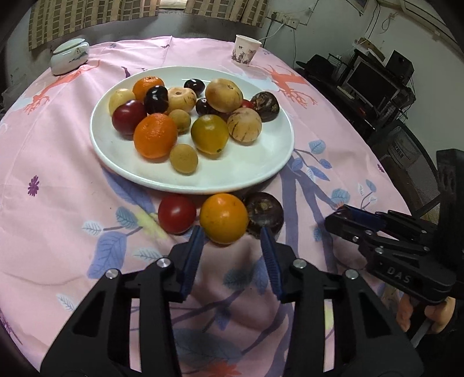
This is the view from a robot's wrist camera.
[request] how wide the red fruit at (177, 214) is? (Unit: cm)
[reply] My estimate is 3.0 cm.
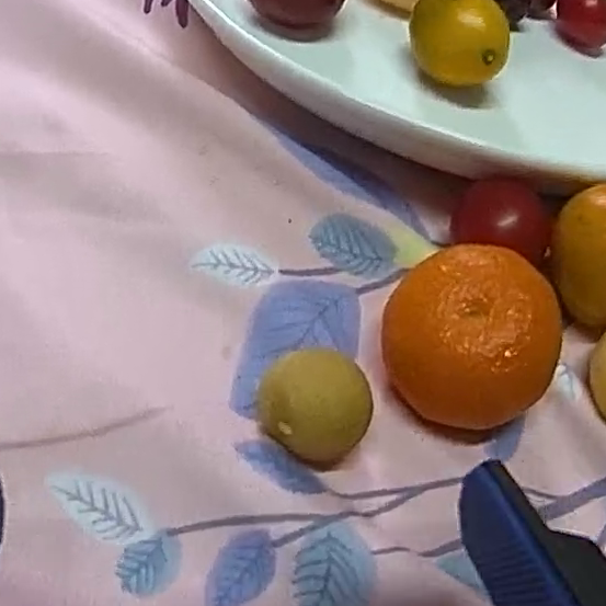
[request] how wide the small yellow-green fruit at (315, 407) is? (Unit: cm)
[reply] My estimate is 2.7 cm.
